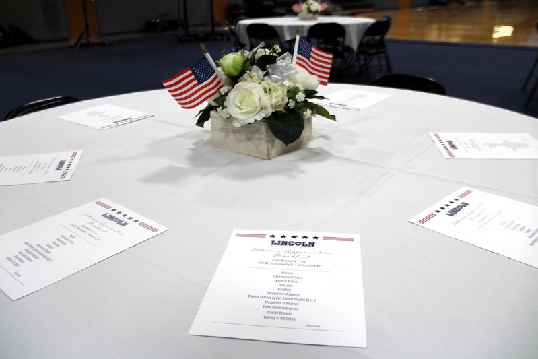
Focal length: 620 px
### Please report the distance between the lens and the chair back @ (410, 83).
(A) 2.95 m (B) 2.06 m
A

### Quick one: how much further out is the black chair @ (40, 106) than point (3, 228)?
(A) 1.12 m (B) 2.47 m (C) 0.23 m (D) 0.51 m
A

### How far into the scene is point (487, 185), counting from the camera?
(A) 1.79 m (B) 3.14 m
A

